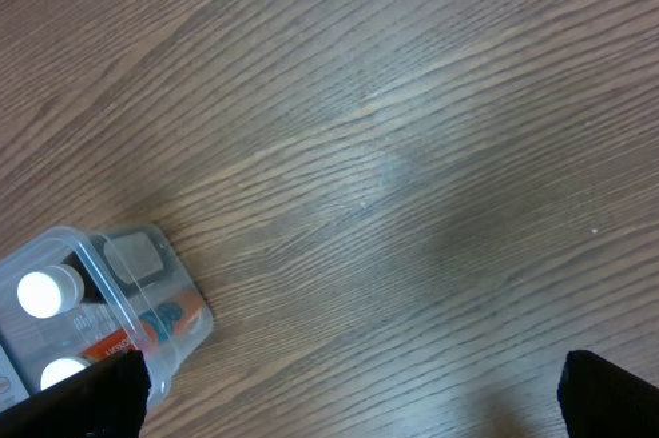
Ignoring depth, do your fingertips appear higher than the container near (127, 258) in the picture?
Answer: no
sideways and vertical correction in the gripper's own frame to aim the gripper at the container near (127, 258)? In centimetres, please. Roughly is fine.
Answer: left: 16cm; down: 9cm
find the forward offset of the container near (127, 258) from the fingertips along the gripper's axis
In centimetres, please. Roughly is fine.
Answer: 20cm
